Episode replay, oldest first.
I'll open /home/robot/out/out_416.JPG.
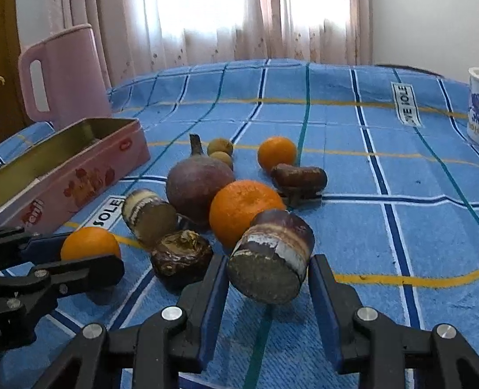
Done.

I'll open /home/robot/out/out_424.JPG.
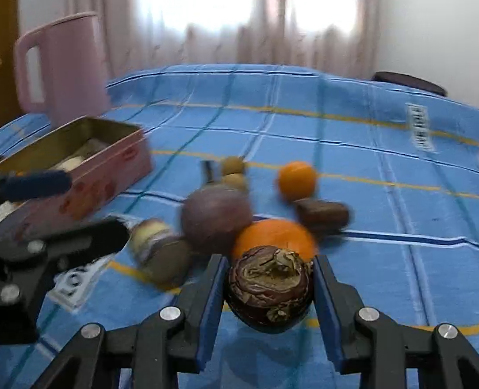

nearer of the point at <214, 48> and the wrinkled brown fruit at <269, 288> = wrinkled brown fruit at <269, 288>
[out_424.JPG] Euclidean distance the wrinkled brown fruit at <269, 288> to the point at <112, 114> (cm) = 48.3
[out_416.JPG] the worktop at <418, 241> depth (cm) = 14.7
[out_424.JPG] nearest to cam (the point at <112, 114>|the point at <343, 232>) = point at <343, 232>
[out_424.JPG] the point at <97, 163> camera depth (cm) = 21.7
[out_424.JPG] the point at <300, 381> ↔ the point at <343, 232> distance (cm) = 11.7
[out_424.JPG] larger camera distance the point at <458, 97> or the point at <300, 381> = point at <458, 97>
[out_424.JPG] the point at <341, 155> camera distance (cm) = 28.8
